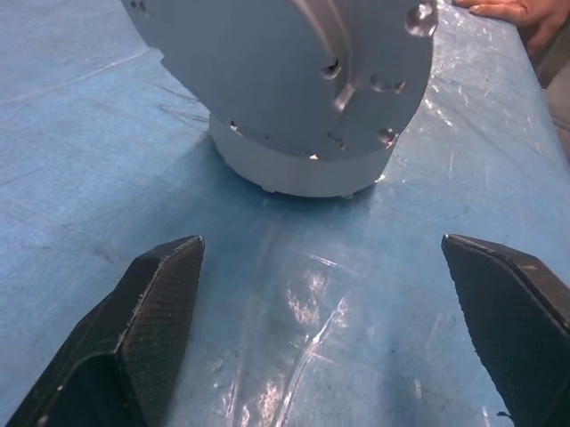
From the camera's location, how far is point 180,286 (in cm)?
8.7

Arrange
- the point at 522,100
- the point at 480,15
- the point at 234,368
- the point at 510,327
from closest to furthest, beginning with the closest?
the point at 510,327
the point at 234,368
the point at 522,100
the point at 480,15

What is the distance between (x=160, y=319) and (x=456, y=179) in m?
0.18

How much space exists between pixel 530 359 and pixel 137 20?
125mm

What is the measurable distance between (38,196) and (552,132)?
12.59 inches

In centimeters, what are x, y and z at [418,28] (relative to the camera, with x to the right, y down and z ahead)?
(2.6, -3.6, 6.8)

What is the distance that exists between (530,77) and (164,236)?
0.37 meters

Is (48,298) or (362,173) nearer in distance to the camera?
(48,298)

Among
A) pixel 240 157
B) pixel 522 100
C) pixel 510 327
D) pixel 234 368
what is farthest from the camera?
pixel 522 100

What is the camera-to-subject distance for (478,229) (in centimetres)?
16.8

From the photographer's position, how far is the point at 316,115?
0.09 m

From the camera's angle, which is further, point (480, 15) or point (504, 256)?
point (480, 15)

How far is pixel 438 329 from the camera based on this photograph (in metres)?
0.13

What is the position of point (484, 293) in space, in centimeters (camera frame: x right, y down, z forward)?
(4.6, 1.8, 8.1)

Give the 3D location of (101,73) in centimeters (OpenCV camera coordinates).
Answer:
(-10.7, -8.3, 20.2)

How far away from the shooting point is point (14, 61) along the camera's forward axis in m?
0.20

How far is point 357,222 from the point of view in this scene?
0.15 meters

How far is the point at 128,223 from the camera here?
13.1 cm

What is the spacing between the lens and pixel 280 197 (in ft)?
0.51

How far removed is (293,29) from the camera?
0.07 meters

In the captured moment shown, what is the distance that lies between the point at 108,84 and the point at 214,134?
3.58 inches

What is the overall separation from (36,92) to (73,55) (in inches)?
1.87

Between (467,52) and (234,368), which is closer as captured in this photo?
(234,368)
